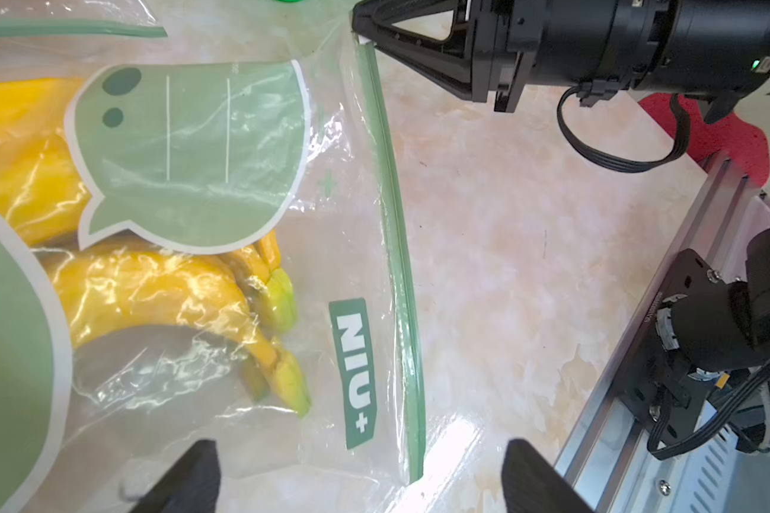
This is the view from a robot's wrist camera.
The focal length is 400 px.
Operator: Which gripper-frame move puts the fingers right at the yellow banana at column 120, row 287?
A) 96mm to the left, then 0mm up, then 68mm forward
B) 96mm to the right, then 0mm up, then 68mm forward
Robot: A
